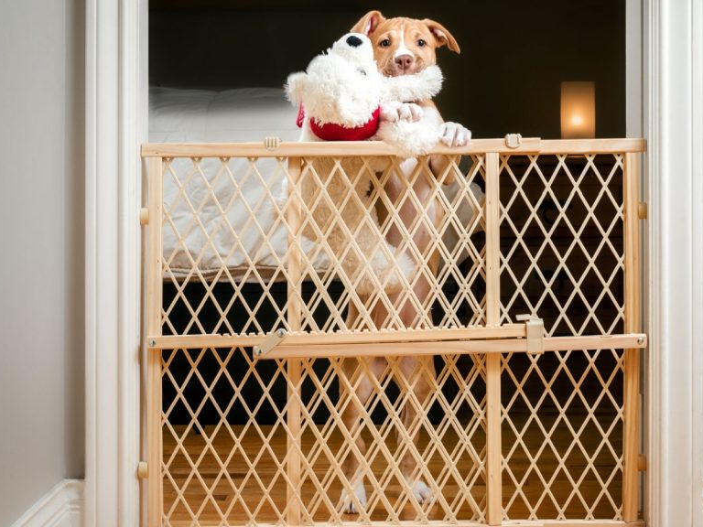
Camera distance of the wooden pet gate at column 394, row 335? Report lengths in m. 1.242
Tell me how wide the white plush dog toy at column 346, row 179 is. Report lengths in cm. 18.1
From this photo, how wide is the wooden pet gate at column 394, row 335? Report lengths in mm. 759
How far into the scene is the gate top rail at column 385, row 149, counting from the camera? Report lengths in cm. 122.7
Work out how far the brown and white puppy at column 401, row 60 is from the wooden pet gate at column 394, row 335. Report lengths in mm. 404
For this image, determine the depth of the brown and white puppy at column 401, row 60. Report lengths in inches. 49.6
